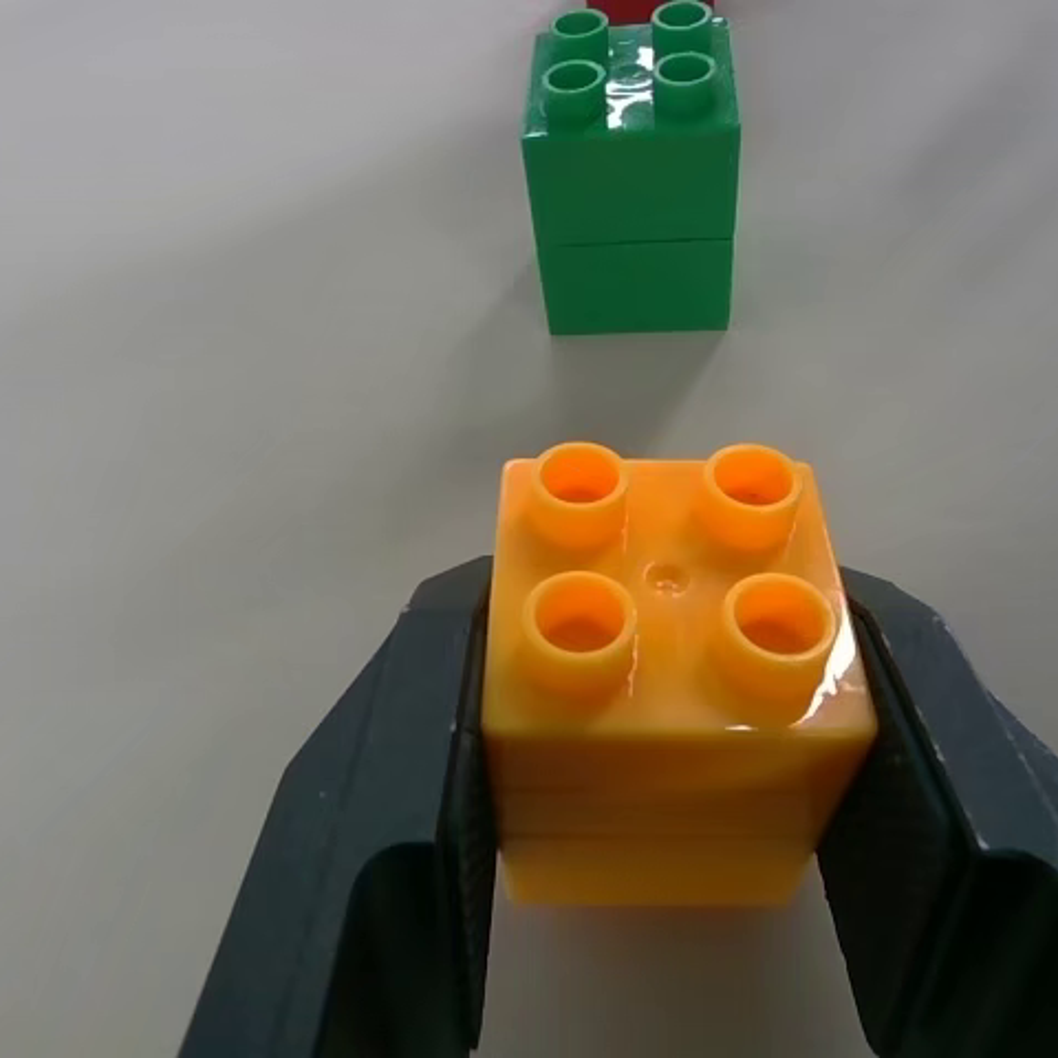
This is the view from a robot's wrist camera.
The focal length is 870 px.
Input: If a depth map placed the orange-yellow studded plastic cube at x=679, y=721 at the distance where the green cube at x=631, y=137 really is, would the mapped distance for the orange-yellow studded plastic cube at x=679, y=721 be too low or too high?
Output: too high
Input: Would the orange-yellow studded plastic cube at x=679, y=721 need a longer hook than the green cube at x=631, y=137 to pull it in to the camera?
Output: no
